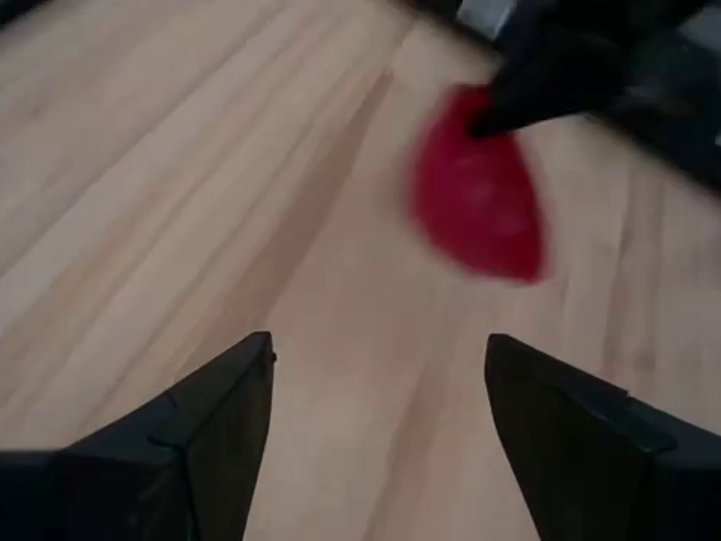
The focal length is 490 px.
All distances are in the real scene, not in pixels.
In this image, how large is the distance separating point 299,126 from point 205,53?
99 millimetres

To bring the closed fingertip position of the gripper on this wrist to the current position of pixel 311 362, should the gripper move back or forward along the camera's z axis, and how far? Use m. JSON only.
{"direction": "forward", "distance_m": 0.190}

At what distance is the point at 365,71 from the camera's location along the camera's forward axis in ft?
1.468

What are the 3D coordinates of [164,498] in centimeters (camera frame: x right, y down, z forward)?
(-2.1, 2.5, 5.2)

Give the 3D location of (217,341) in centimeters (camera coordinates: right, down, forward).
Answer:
(-8.5, 4.2, 28.6)

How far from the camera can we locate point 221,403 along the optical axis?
0.230 ft

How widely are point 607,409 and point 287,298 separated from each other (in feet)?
0.844

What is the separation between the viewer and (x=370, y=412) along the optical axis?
297mm

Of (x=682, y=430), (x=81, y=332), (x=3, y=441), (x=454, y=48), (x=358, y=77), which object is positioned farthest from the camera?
(x=454, y=48)

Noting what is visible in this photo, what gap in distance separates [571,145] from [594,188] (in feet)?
0.179

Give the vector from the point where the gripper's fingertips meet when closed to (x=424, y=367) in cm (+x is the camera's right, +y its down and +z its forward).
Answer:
(3.5, 4.4, 21.5)

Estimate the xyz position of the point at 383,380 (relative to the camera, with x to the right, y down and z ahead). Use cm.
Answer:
(1.4, 7.0, 31.0)

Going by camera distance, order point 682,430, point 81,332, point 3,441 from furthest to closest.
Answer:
1. point 81,332
2. point 3,441
3. point 682,430

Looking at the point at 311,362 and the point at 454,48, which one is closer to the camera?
the point at 311,362

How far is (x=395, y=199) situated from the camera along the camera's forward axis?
0.388m

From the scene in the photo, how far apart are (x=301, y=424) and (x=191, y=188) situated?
0.569ft

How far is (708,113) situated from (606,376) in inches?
8.26

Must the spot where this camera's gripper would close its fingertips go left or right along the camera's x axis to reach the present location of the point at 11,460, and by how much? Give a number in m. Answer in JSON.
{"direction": "left", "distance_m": 0.032}

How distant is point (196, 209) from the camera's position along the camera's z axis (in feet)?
1.059

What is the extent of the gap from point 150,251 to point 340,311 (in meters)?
0.126

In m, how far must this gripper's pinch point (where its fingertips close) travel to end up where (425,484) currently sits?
0.210

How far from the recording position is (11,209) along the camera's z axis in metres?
0.283

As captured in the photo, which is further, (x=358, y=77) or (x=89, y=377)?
(x=358, y=77)

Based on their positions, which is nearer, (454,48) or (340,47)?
(340,47)

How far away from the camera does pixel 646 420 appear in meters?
0.069

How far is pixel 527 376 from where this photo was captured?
0.291 feet

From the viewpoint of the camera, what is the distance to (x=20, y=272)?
26.8cm
